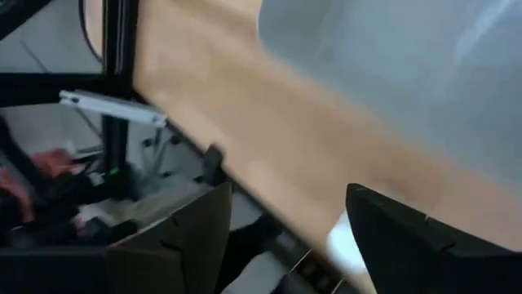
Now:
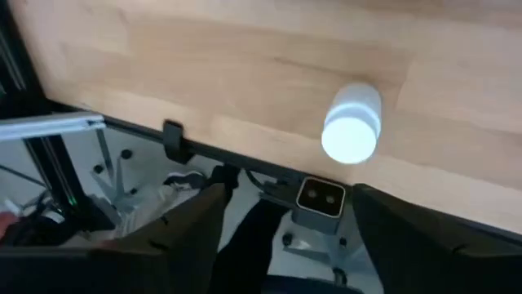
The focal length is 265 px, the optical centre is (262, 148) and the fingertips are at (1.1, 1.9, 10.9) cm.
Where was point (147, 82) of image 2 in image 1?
[211, 107]
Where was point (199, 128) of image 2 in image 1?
[238, 162]
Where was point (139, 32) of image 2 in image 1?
[220, 69]
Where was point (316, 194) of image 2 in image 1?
[313, 271]
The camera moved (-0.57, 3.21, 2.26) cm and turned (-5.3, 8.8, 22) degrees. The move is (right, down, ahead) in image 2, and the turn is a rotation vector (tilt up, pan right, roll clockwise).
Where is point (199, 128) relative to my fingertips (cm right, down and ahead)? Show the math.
Match in image 1: (238, 162)
Lens distortion: small
Without the rotation = (238, 162) rotated by (5.3, -8.8, -22) degrees = (200, 154)
Parallax in y = 154 - 128 = 26 px
Pixels from centre = 154 - 148 = 6 px
Depth = (focal length · move down - pixels from centre · move ahead) / parallax = (265 · 3.21 - 6 · 2.26) / 26 = (850.65 - 13.56) / 26 = 837.09 / 26 = 32.2 cm
Right of the camera = (x - centre x) · depth / focal length = (199 - 262) · 32.2 / 265 = -7.7 cm
Down from the camera = (y - centre y) · depth / focal length = (128 - 148) · 32.2 / 265 = -2.4 cm
From the fingertips = (right, down, depth) - fingertips = (-7.7, -2.4, 32.2) - (1.1, 1.9, 10.9) = (-8.8, -4.3, 21.3) cm
Is that point where the fingertips would close? no
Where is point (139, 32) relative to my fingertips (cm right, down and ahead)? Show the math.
Match in image 1: (220, 69)
Lens distortion: small
Without the rotation = (220, 69) rotated by (5.3, -8.8, -22) degrees = (142, 69)
Parallax in y = 69 - 32 = 37 px
Pixels from centre = 69 - 148 = -79 px
Depth = (focal length · move down - pixels from centre · move ahead) / parallax = (265 · 3.21 - (-79) · 2.26) / 37 = (850.65 - (-178.54)) / 37 = 1029.19 / 37 = 27.8 cm
Right of the camera ≈ -13.0 cm
Down from the camera ≈ -12.3 cm
From the fingertips = (right, down, depth) - fingertips = (-13.0, -12.3, 27.8) - (1.1, 1.9, 10.9) = (-14.1, -14.2, 16.9) cm
Is that point where the fingertips would close? no
